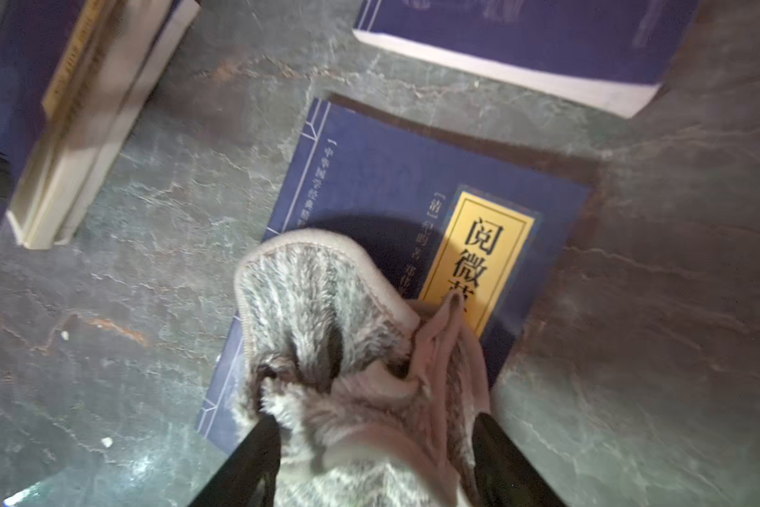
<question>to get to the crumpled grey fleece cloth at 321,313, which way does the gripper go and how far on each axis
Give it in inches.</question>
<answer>left by 1, then up by 0, then forward by 2</answer>
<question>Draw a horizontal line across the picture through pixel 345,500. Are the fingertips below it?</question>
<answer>no</answer>
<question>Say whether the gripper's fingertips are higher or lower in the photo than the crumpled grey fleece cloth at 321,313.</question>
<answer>lower</answer>
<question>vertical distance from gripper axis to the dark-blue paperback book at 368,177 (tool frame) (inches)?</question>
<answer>up by 2</answer>
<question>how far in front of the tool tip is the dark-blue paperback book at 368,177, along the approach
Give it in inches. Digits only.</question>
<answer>4</answer>
